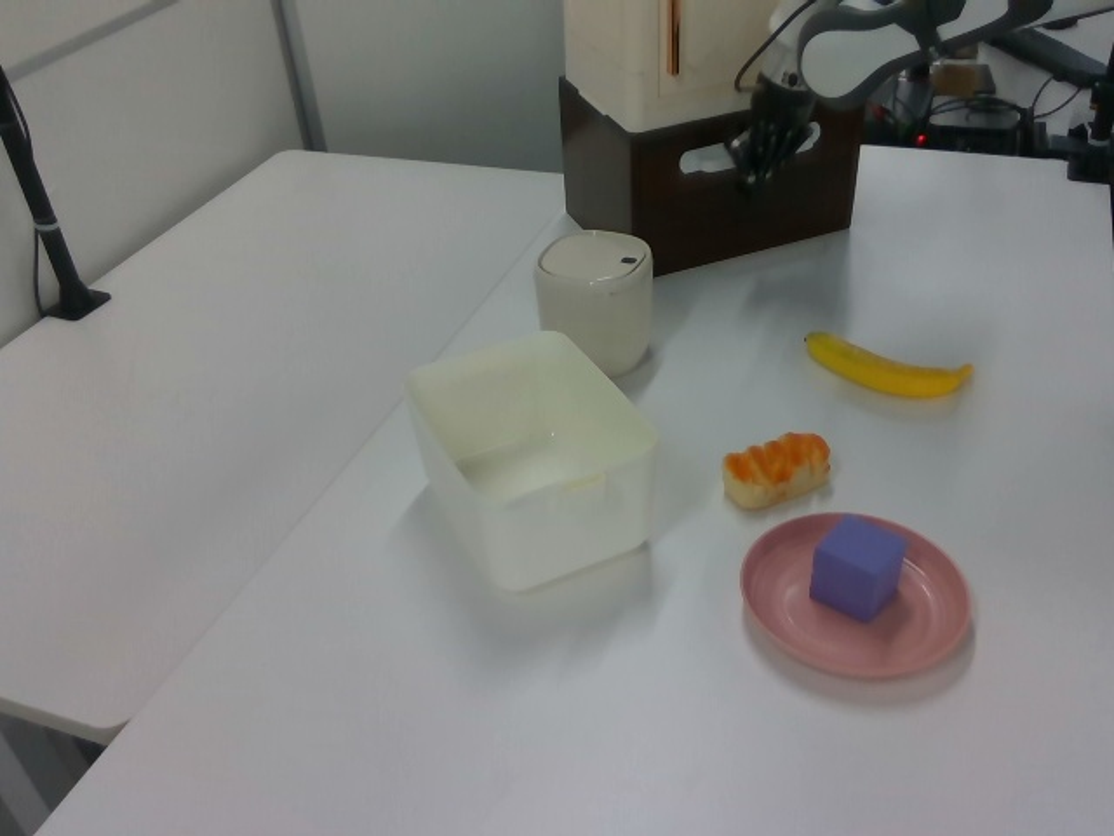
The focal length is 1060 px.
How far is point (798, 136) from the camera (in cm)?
134.6
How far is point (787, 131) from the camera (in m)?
1.310
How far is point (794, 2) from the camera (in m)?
1.153
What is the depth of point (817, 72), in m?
1.081
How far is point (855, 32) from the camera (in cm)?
104.5
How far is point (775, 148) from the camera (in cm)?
133.7
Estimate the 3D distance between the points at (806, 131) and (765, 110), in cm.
10.2
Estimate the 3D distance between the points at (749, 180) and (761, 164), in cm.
3.1
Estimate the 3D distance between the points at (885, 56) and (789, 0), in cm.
17.0
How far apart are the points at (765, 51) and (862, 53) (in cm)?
19.7
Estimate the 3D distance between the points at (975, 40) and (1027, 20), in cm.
4.7
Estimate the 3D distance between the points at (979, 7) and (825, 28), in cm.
15.0
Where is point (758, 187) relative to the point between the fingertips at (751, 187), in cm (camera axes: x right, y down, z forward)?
0.8, 0.2, -0.7
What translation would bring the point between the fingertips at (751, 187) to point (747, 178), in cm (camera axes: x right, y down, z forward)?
-0.9, -0.6, -2.3
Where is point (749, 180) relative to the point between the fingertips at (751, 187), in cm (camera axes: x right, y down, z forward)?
-0.7, -0.4, -2.5
